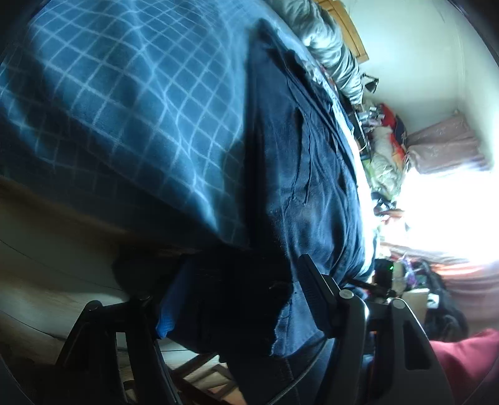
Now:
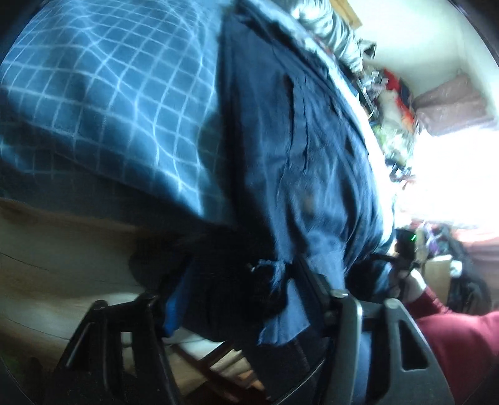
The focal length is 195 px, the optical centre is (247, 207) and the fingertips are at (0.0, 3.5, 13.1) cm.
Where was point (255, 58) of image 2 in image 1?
[273, 90]
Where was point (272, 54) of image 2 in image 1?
[286, 85]
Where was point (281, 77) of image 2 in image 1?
[293, 111]
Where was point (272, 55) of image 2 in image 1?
[286, 87]
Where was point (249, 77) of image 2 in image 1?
[269, 110]
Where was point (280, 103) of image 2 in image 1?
[291, 138]
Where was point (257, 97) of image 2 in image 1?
[275, 131]
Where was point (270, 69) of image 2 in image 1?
[285, 102]
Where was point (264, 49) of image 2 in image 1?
[280, 80]
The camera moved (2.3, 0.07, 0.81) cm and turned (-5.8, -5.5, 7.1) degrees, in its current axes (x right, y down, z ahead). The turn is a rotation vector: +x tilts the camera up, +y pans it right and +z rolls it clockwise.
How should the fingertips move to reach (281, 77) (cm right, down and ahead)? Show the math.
In image 1: (293, 111)
Lens distortion: significant, but it mostly cancels in the depth
With the camera's turn undone = (293, 111) rotated by (5.8, 5.5, -7.1) degrees = (302, 75)
Parallax in x = 302 - 281 = 21 px
Pixels from centre = 302 - 247 = 55 px
Depth = (focal length * move right - pixels from centre * move ahead) / parallax = (195 * 2.3 - 55 * 0.81) / 21 = (448.5 - 44.55) / 21 = 403.95 / 21 = 19.2 cm
Right of the camera ≈ 4.0 cm
Down from the camera ≈ -15.5 cm
From the fingertips = (right, down, depth) - fingertips = (4.0, -15.5, 19.2) - (0.0, 3.5, 13.1) = (4.0, -19.0, 6.1) cm
Would closing now pinch that exact spot? no
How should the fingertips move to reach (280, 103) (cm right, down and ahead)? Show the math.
In image 1: (291, 138)
Lens distortion: significant, but it mostly cancels in the depth
With the camera's turn undone = (291, 138) rotated by (5.8, 5.5, -7.1) degrees = (303, 106)
Parallax in x = 303 - 280 = 23 px
Pixels from centre = 303 - 247 = 56 px
Depth = (focal length * move right - pixels from centre * move ahead) / parallax = (195 * 2.3 - 56 * 0.81) / 23 = (448.5 - 45.36) / 23 = 403.14 / 23 = 17.5 cm
Right of the camera ≈ 3.3 cm
Down from the camera ≈ -10.5 cm
From the fingertips = (right, down, depth) - fingertips = (3.3, -10.5, 17.5) - (0.0, 3.5, 13.1) = (3.3, -14.0, 4.4) cm
Would closing now pinch that exact spot? no
